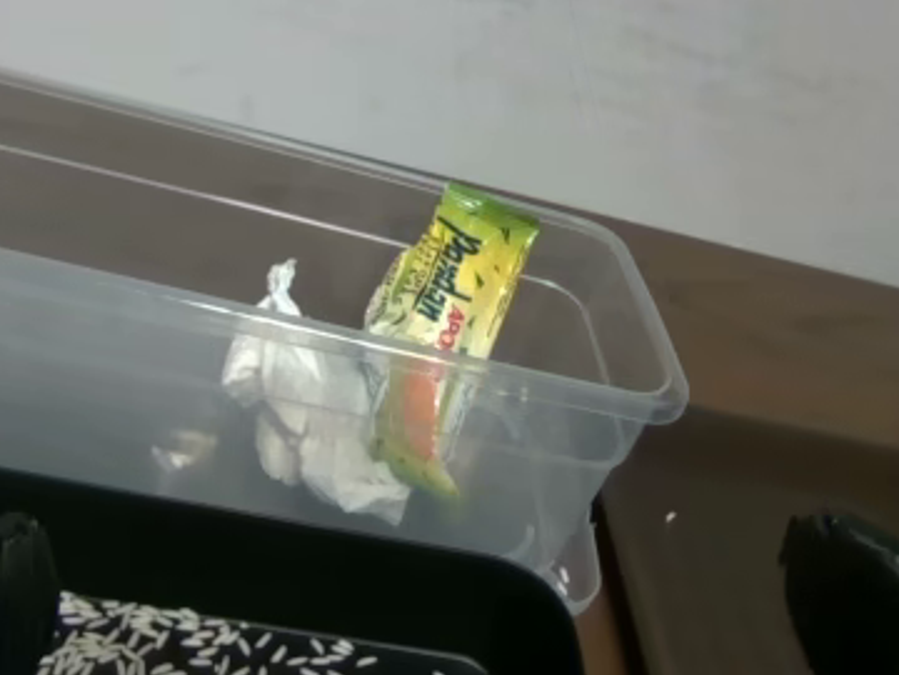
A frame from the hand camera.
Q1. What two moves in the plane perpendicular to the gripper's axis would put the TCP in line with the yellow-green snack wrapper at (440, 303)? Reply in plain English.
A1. You'd move 0.011m right and 0.094m down.

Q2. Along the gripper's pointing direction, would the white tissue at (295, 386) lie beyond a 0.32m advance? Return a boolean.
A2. false

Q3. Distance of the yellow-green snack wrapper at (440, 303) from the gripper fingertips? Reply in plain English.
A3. approx 0.251m

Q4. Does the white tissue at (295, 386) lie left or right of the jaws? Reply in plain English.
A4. Left, judging by the image.

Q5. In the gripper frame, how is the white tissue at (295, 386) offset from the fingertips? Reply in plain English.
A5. Move 0.036m left, 0.070m down and 0.136m forward.

